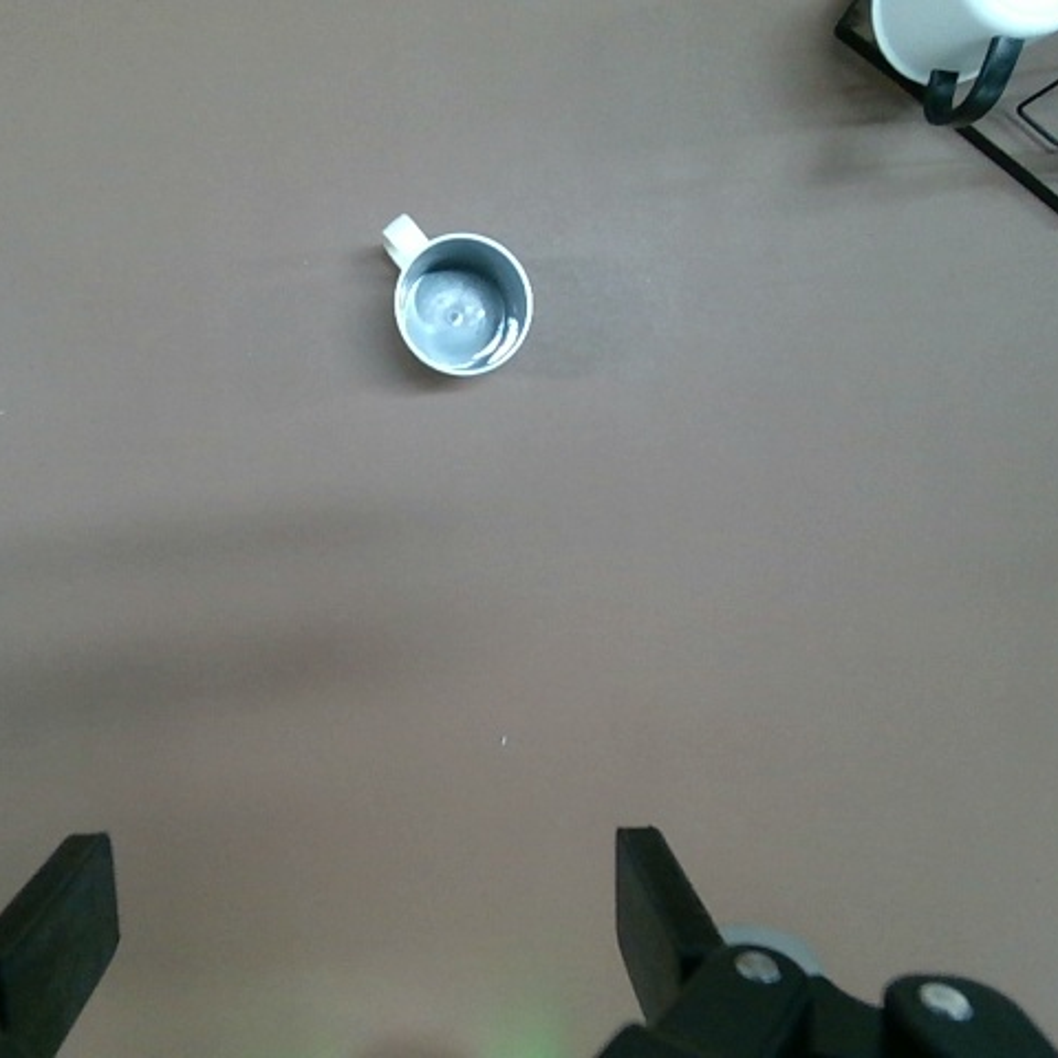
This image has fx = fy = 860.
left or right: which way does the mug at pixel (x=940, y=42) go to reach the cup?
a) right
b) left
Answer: b
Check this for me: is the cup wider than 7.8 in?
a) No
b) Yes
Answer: a
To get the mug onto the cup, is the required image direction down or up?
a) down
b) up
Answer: a
